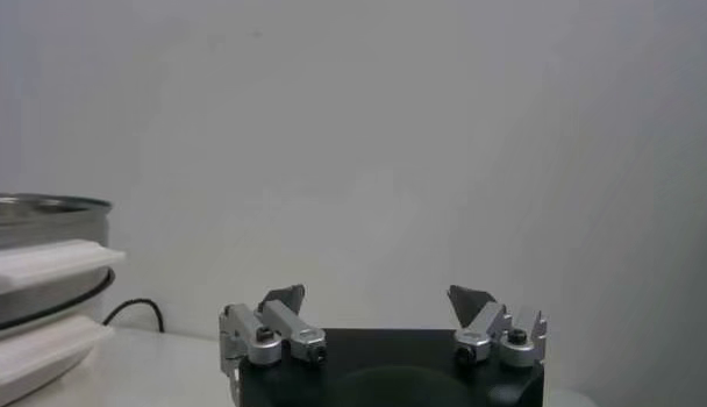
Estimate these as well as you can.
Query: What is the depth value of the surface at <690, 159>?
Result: 44.8 cm
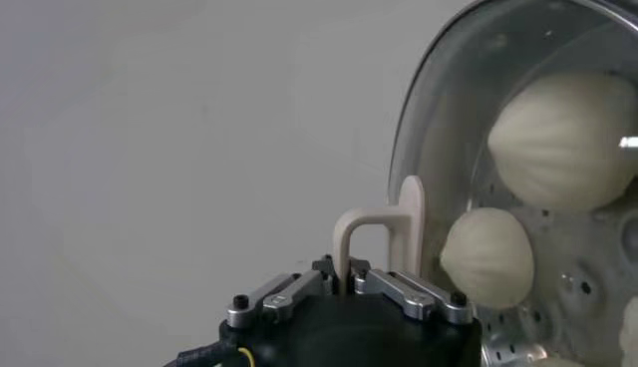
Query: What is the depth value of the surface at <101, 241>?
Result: 48.1 cm
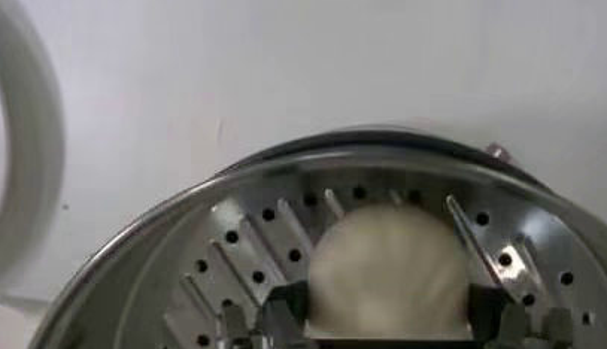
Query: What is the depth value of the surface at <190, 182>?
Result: 40.5 cm
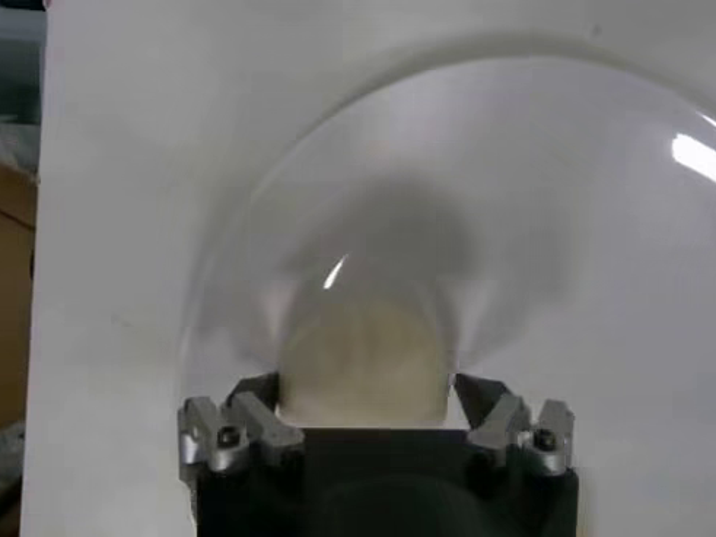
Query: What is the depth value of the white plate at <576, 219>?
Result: 23.8 cm
